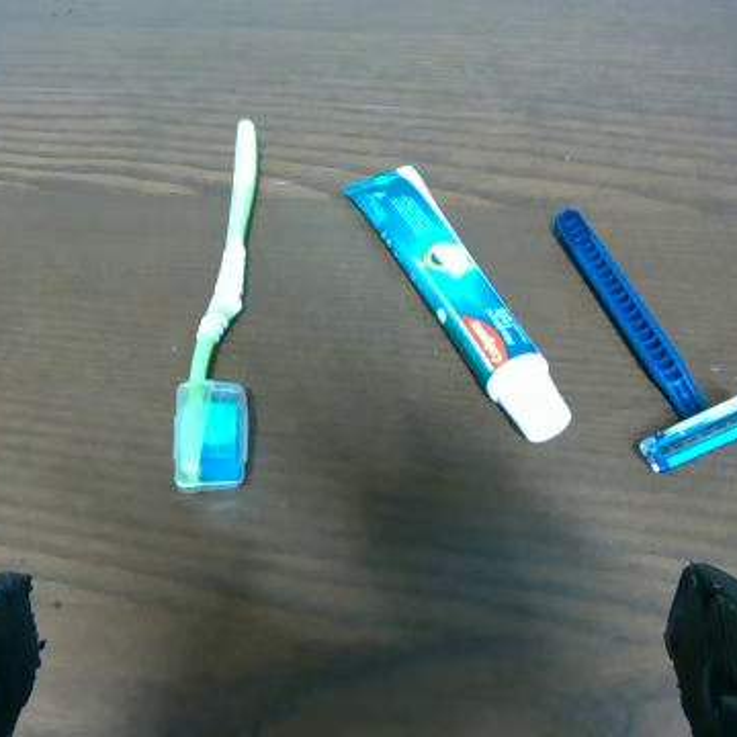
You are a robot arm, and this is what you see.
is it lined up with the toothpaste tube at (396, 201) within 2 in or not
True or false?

True.

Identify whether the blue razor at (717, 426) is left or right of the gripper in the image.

right

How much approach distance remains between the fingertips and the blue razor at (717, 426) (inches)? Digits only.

4.5

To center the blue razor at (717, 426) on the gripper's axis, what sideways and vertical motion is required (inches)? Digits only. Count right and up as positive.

4.9, -1.5

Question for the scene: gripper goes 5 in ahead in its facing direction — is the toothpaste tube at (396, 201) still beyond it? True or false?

True.

